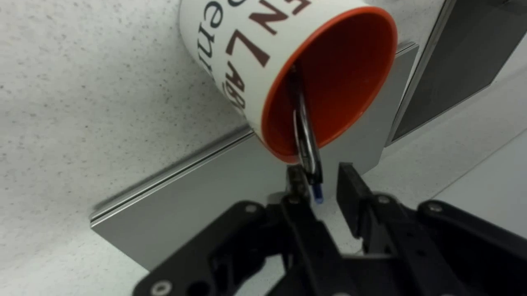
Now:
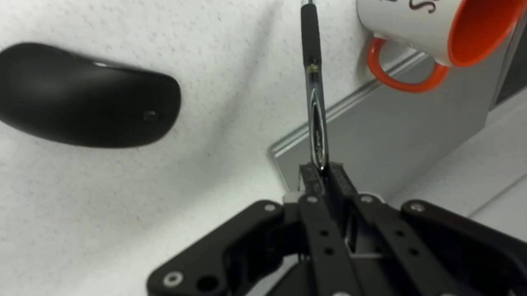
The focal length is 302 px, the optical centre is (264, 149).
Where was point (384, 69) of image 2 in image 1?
hidden
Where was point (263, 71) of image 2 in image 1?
[51, 124]
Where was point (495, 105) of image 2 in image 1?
[390, 142]
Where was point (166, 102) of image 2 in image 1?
out of view
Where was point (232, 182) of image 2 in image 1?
[33, 253]
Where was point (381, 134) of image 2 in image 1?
[256, 182]
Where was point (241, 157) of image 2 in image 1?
[41, 225]
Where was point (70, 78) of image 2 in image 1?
out of view
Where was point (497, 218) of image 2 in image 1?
hidden
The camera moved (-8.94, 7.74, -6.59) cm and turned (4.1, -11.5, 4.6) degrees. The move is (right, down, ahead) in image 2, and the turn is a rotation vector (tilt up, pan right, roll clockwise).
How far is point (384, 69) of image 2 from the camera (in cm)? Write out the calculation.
Match in image 1: hidden, so can't triangulate
Depth ≈ 34.5 cm
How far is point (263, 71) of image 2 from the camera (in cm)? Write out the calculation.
Match in image 1: (51, 124)
Lens distortion: small
With the camera's turn undone = (51, 124) rotated by (-4.1, 11.5, -4.6) degrees = (131, 160)
Shift in x = 131 − 263 = -132 px
Pixels from centre = 131 − 264 = -133 px
Depth = (focal length × move right − pixels from centre × move ahead) / shift = (302 × (-8.94) − (-133) × (-6.59)) / (-132) = (-2699.88 − 876.47) / (-132) = -3576.35 / (-132) = 27.1 cm
